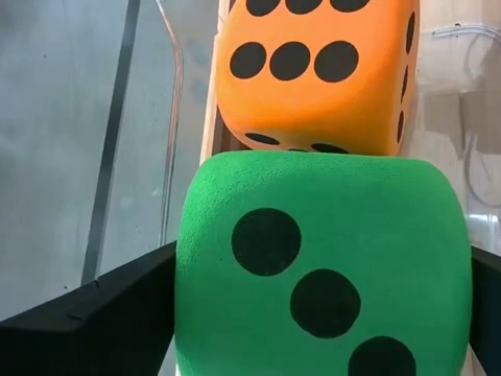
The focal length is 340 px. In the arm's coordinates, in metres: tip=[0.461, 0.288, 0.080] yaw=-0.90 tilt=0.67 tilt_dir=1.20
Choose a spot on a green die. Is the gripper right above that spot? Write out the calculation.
Green die: at (320, 282)
Going straight down, the gripper lands at: (317, 250)
Error right in the image: about 0.007 m
Error up in the image: about -0.008 m
Image right, in the arm's axes = (cos(yaw), sin(yaw)) = (cos(-0.90), sin(-0.90)) = (0.622, -0.783)
Image up, in the arm's axes = (-sin(yaw), cos(yaw)) = (0.783, 0.622)
Move = error right * image right + error up * image up = 0.007 * (0.622, -0.783) + (-0.008) * (0.783, 0.622) = (-0.002, -0.010) m
New position = tip + move = (0.461, 0.288) + (-0.002, -0.010) = (0.459, 0.278) m
Length of the move = sqrt((-0.002)^2 + (-0.010)^2) = 0.010 m
Lined up (within 0.02 m)? 0.010 < 0.02, so yes
